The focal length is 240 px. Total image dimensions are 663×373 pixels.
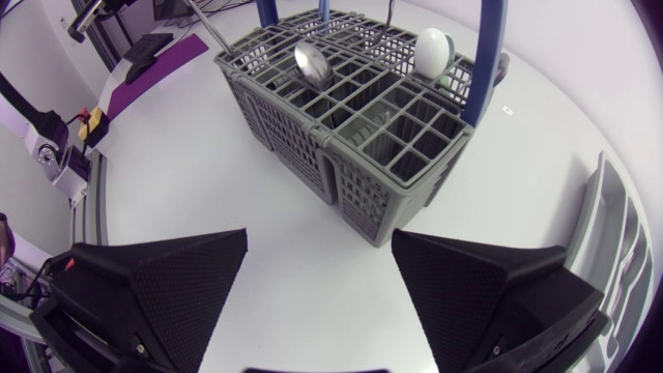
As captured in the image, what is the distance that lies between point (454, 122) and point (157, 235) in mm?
324

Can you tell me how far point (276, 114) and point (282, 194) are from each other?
0.103 meters

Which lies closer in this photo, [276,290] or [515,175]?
[276,290]

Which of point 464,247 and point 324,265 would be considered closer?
point 464,247

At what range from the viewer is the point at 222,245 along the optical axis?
7.8 cm

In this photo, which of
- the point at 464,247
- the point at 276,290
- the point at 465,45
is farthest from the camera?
the point at 465,45

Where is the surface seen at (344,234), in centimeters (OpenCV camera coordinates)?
(2.1, 5.6, 21.5)

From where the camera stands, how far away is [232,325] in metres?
0.176

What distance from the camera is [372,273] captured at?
0.631ft

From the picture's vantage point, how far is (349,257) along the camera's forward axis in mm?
203

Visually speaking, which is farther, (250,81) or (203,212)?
(203,212)

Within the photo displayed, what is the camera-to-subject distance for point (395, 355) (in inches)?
5.86

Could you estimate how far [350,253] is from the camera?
0.205m

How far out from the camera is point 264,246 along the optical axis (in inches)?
8.54

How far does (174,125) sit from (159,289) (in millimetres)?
381

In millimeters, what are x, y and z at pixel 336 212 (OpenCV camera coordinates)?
(14, 37, 227)

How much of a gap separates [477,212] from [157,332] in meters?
0.263

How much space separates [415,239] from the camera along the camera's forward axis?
3.22 inches

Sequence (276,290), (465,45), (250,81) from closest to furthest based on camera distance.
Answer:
(250,81) → (276,290) → (465,45)

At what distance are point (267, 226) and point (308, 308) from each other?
0.295 feet

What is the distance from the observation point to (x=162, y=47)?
0.607 m

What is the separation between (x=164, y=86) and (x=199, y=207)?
0.375 metres

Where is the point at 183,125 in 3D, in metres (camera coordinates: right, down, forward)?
(-0.226, -0.080, 0.333)
